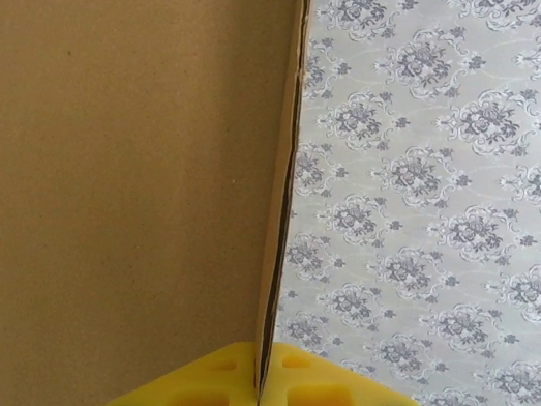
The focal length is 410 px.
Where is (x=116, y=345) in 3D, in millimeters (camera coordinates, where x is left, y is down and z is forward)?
(57, 52, 145)

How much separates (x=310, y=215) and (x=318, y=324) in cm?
15.6

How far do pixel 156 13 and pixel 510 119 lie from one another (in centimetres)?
37.7

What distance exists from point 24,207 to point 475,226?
1.392 ft

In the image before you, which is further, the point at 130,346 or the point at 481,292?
the point at 481,292

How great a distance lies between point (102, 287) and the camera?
5.73 inches

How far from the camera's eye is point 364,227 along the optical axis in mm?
488

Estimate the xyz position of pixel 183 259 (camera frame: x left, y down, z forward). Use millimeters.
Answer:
(30, 19, 137)

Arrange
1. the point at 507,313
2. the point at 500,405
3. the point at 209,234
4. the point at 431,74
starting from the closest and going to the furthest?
the point at 209,234 < the point at 431,74 < the point at 507,313 < the point at 500,405

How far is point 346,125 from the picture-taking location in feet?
1.528

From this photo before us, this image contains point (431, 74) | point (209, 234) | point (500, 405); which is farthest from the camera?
point (500, 405)

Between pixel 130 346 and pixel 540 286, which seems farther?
pixel 540 286

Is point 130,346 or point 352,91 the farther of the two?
point 352,91

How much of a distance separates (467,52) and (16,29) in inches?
15.29

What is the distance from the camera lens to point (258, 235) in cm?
13.0

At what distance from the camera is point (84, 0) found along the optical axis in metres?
0.140

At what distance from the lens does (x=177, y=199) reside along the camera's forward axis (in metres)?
0.137

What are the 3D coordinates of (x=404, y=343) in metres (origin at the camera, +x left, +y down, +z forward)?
(-0.167, 0.175, 0.507)

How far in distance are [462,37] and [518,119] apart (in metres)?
0.095

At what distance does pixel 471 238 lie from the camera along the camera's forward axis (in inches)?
17.39

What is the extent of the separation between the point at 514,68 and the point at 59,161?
40.4 centimetres

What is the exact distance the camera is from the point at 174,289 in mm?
138

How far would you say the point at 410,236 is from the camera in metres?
0.469
